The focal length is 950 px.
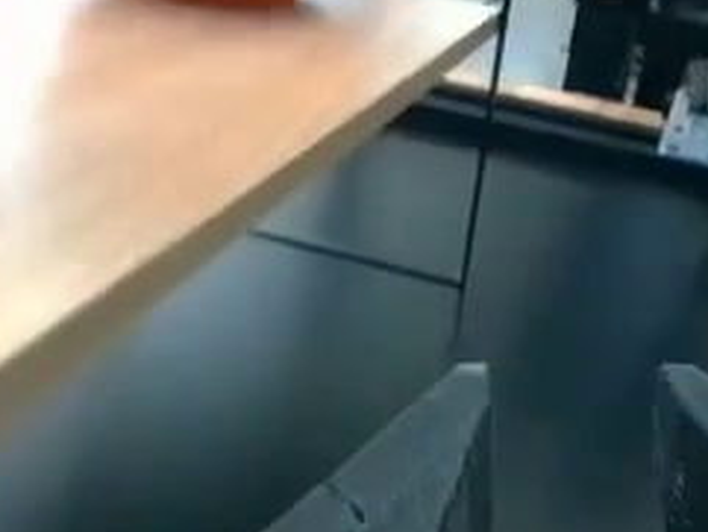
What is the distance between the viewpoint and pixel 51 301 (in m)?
0.172

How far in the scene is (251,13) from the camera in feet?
1.218

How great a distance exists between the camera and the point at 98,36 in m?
0.326

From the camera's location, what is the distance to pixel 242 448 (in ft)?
1.204

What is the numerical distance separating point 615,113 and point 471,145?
15.2 centimetres

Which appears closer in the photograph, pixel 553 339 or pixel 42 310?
pixel 42 310

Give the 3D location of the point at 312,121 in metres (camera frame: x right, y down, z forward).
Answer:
(-0.010, -0.040, 0.268)

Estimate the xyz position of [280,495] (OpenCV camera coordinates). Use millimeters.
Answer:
(-24, 80, 345)

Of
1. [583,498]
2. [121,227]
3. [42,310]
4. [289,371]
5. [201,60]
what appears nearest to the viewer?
[42,310]

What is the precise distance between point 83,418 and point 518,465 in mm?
165

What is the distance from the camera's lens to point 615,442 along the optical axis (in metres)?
0.384

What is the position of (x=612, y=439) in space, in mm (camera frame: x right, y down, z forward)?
(108, 72, 386)

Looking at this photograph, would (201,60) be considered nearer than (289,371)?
Yes

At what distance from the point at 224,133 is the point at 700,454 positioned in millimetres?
189

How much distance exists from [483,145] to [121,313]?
0.527 meters

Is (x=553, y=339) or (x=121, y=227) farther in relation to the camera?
(x=553, y=339)

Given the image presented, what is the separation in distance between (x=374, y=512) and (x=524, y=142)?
2.153 feet

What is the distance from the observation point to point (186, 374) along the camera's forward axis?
40.6cm

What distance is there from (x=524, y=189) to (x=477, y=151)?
2.77 inches

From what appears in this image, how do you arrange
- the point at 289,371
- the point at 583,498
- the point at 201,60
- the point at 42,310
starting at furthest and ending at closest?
the point at 289,371 > the point at 583,498 > the point at 201,60 > the point at 42,310

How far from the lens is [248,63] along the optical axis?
31.5 centimetres

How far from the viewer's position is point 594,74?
1.068 metres

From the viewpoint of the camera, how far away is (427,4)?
425 mm
